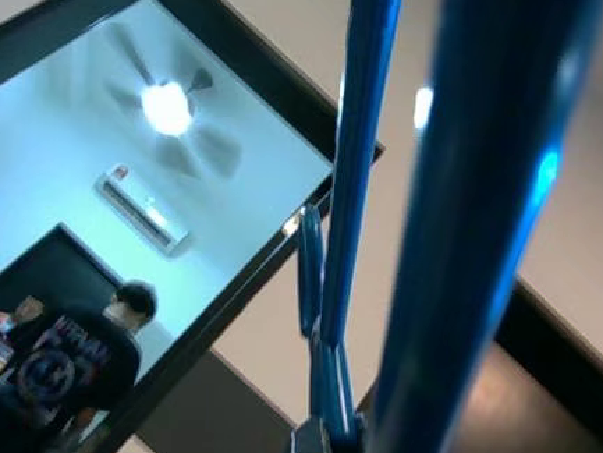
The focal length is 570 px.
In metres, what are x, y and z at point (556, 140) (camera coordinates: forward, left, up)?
(0.057, -0.025, 0.009)

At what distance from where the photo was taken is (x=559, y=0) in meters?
0.05

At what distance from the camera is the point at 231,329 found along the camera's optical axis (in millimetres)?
1207

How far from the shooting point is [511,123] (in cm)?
5.4

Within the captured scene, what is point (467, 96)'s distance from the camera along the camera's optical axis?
55 mm

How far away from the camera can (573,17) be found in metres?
0.05

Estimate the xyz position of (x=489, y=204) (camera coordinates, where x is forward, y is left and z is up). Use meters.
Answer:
(0.056, -0.019, 0.002)

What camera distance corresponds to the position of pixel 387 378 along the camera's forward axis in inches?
2.98

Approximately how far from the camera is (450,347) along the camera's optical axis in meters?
0.07

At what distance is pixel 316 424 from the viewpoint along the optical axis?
109mm

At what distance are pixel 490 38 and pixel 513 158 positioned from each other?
0.037 feet

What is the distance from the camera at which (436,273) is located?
62 mm

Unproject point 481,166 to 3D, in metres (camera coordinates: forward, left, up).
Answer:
(0.056, -0.017, 0.006)
